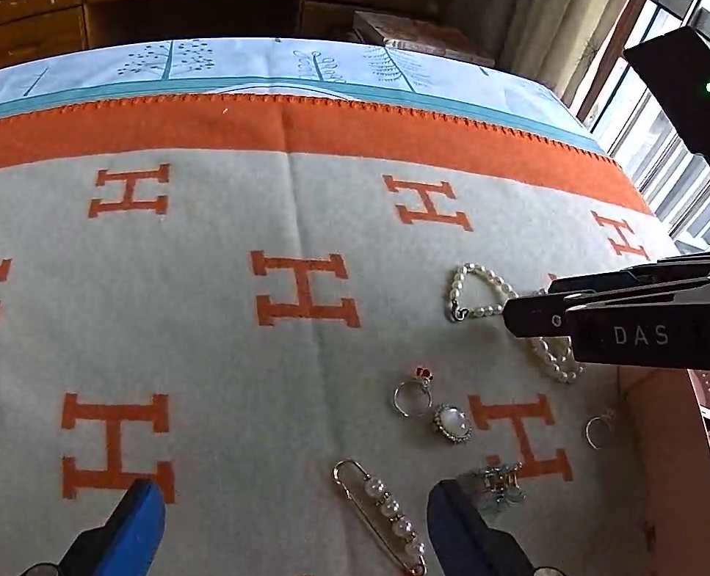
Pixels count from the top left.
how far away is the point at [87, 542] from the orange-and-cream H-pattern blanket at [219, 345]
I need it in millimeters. roughly 114 mm
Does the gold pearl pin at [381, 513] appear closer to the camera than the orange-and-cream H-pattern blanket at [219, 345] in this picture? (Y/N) Y
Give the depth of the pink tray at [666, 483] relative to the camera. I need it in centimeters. roughly 17.4 cm
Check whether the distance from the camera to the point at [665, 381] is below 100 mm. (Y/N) N
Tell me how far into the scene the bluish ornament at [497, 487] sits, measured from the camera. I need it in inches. roughly 6.4 in
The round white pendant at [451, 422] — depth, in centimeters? roughly 18.0 cm
